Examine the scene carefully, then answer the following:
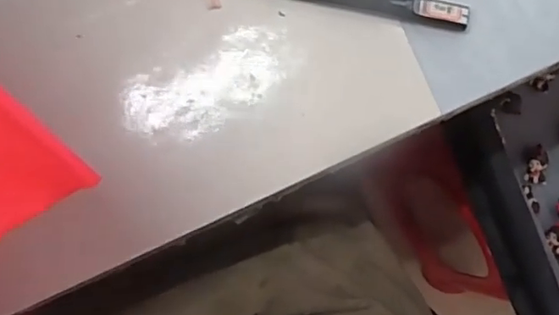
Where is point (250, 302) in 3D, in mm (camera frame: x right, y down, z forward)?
(-21, 113, 430)

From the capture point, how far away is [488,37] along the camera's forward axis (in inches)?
13.23

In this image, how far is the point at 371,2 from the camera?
335 mm

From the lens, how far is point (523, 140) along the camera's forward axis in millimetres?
618

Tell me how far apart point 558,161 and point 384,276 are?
0.292 metres

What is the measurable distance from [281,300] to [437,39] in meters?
0.234

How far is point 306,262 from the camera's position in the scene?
46.8 cm

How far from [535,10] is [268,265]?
278 mm

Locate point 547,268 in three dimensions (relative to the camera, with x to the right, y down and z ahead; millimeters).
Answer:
(268, 112, 507)

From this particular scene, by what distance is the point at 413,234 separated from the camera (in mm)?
970

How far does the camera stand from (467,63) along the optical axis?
0.336 m

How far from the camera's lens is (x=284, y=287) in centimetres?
44.4

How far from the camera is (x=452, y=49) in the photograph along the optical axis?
13.28 inches

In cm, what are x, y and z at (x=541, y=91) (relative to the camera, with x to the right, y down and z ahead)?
(31.3, -8.0, 61.6)

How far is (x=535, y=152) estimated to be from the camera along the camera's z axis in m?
0.616

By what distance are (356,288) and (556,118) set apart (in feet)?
1.129
